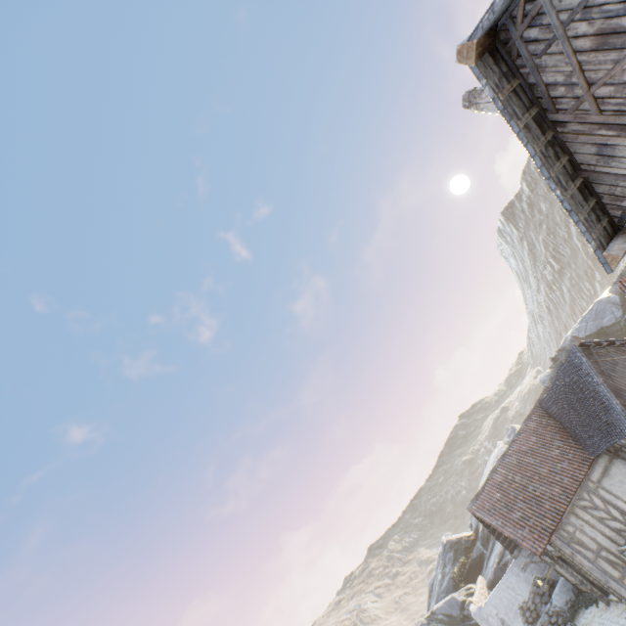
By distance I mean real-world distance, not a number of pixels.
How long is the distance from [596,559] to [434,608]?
65.7ft

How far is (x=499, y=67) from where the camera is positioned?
5.13 metres

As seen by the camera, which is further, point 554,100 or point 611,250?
point 611,250

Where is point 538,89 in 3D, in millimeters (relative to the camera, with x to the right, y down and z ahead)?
(3708, -3676, 5148)

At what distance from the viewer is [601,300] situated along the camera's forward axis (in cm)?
2889

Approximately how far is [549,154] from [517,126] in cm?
78

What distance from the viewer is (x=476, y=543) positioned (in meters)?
31.3

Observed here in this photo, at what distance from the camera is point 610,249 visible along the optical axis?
18.3 feet

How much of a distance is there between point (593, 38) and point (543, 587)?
20.5 metres

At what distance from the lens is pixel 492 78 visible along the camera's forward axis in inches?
200

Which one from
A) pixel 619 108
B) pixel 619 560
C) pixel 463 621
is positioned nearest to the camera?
pixel 619 108

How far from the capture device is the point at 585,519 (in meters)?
14.0

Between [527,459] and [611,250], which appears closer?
[611,250]

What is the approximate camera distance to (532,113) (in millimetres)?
5270

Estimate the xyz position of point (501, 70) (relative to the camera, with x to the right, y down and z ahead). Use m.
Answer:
(3.09, -3.98, 5.14)

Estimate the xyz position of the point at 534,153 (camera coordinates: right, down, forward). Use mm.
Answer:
(3735, -2696, 5277)

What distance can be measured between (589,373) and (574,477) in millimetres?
5410

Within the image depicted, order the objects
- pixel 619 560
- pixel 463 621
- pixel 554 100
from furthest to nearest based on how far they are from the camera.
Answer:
1. pixel 463 621
2. pixel 619 560
3. pixel 554 100

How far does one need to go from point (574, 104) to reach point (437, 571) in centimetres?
4275

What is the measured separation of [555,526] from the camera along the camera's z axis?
1403 cm

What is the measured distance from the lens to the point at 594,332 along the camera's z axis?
1123 inches

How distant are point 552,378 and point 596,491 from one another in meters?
5.32
